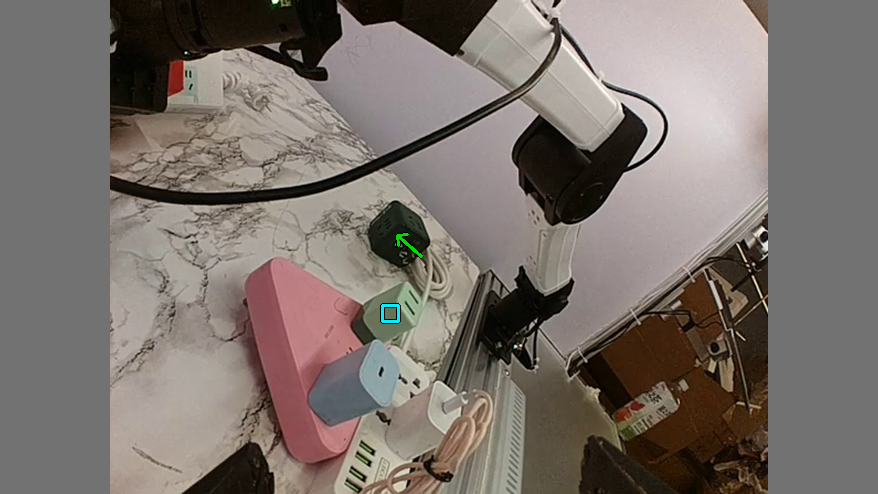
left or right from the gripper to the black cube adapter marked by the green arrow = left
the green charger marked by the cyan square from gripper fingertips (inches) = 7.0
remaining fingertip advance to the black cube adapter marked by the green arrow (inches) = 14.7
